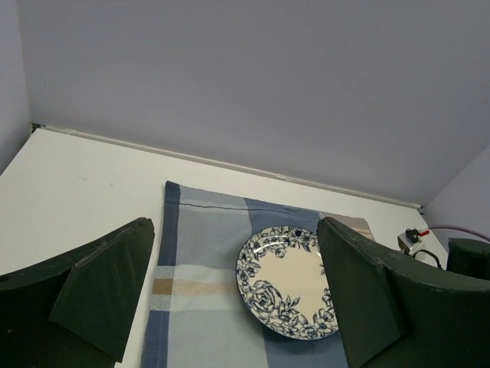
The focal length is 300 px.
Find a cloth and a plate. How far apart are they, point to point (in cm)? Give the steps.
Cloth: pixel (201, 326), depth ≈ 45.5 cm
Plate: pixel (281, 279), depth ≈ 56.9 cm
Gap in the image plane ≈ 14.0 cm
Depth gap = 56.9 - 45.5 = 11.4 cm
Straight-line distance = sqrt(gap in the image plane^2 + depth gap^2) = sqrt(14.0^2 + 11.4^2) = 18.1 cm
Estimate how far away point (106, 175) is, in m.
0.616
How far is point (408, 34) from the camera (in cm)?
62.9
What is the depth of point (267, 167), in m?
0.839
